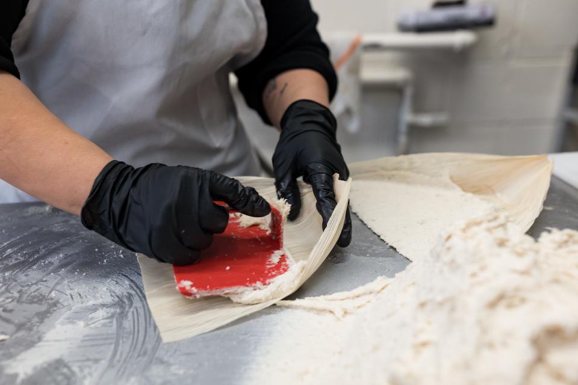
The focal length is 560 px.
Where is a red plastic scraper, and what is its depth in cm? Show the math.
Location: (236, 258)
Opposite edges: (179, 290), (282, 234)
Span in pixels = sqrt((282 - 179)^2 + (290 - 234)^2) = 117 px
True span: about 10.4 cm
Distance = focal length * true span / span in pixels = 560 * 10.4 / 117 = 49.8 cm
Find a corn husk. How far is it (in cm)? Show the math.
Location: (224, 310)
Opposite edges: (155, 320), (347, 205)
Span in pixels = sqrt((347 - 155)^2 + (320 - 205)^2) = 224 px
True span: about 19.2 cm
Distance = focal length * true span / span in pixels = 560 * 19.2 / 224 = 48.0 cm
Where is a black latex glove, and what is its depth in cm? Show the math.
Location: (165, 207)
Opposite edges: (82, 207), (270, 209)
Span in pixels = sqrt((270 - 82)^2 + (209 - 207)^2) = 188 px
True span: about 16.1 cm
Distance = focal length * true span / span in pixels = 560 * 16.1 / 188 = 48.0 cm
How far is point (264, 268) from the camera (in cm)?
49.2
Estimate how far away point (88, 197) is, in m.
0.482
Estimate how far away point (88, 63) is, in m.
0.588
